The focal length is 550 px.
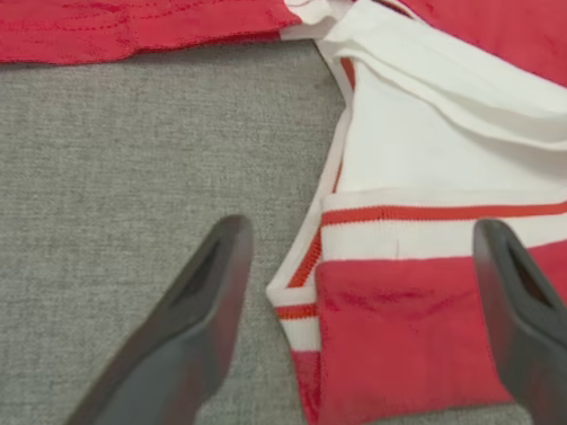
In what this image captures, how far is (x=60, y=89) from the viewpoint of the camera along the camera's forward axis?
0.181 m

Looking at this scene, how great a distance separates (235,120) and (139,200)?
0.138 ft

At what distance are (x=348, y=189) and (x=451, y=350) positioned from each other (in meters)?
0.049

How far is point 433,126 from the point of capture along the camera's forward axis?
0.550ft

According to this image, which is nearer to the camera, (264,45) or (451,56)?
(451,56)

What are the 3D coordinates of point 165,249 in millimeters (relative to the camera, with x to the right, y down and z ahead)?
(-32, 10, 157)

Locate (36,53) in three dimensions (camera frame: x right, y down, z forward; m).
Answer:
(-0.078, -0.051, 0.184)

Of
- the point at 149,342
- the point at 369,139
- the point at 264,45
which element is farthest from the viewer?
the point at 264,45

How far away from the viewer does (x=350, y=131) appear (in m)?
0.157

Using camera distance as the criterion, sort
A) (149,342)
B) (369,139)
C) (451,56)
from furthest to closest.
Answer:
(451,56)
(369,139)
(149,342)

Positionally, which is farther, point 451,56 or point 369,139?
point 451,56

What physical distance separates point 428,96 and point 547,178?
1.83 inches

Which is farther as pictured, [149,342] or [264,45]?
[264,45]

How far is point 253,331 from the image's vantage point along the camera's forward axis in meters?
0.148

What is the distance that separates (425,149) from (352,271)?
4.9cm

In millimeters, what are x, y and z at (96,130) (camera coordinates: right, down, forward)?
(-56, -25, 175)

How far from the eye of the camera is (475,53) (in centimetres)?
18.6

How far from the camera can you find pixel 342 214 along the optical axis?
139 mm

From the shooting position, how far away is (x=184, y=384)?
7.8 centimetres

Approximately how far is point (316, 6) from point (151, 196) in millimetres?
94

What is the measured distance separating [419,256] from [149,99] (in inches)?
4.03

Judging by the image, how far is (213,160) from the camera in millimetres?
175

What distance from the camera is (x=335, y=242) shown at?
0.136m
